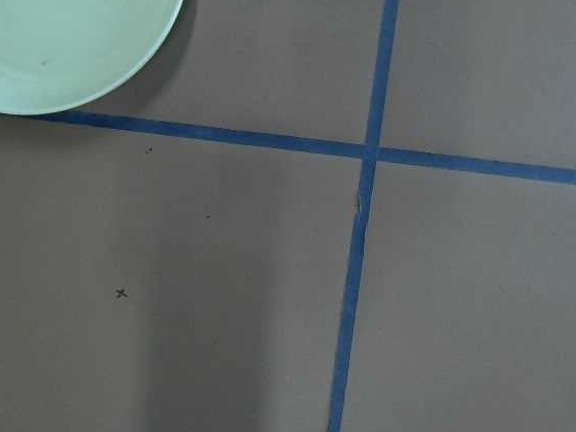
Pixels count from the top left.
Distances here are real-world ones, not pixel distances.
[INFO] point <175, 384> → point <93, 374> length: 0.06 meters
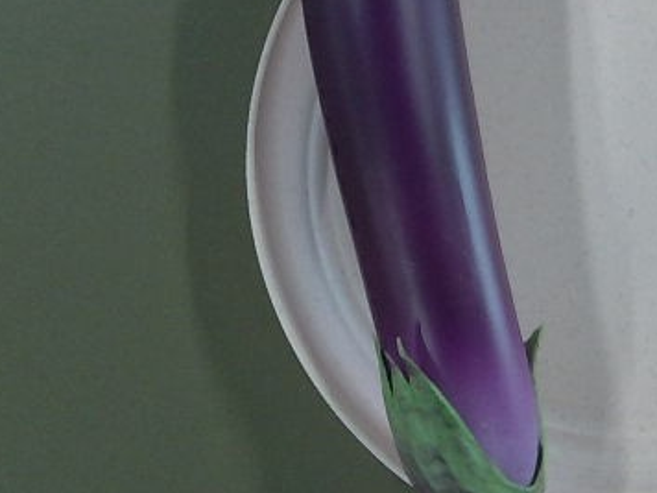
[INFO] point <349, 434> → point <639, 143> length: 0.13 meters
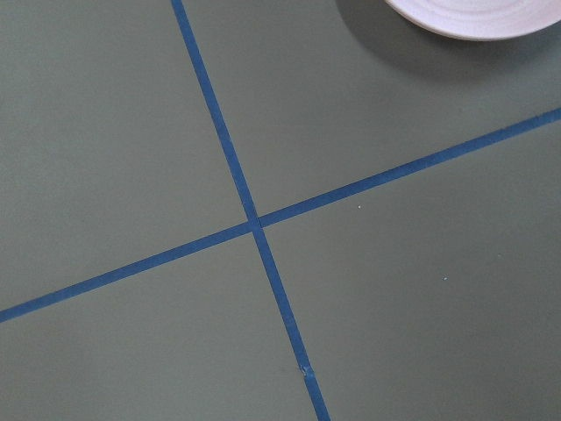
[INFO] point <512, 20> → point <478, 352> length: 0.29 meters
